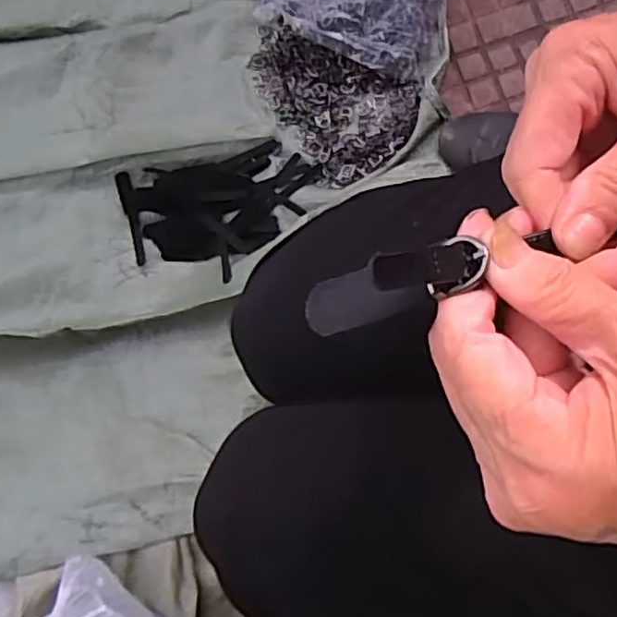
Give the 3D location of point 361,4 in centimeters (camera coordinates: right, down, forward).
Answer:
(6.2, -37.1, 72.5)

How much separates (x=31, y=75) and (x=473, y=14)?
576 mm

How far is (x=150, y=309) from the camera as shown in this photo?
0.782 m

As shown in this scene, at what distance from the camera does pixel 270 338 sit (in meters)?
0.413

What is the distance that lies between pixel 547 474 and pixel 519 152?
0.337ft

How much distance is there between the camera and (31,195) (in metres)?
0.855

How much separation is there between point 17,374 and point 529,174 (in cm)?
74.3

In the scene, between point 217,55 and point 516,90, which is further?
point 217,55

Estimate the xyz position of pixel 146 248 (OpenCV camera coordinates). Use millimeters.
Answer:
(-181, -82, 809)

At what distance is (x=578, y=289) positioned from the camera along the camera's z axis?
183 mm

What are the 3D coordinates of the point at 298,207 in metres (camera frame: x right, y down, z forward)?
(-0.007, -0.127, 0.777)

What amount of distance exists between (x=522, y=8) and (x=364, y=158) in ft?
0.941

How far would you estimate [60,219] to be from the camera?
2.748ft

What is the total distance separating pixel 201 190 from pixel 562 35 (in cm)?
63.7

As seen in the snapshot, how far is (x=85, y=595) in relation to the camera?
1.697 ft

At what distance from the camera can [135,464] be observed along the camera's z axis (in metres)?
0.757

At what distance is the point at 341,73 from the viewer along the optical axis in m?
0.773

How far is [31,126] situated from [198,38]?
233 mm

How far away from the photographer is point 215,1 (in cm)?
81.4
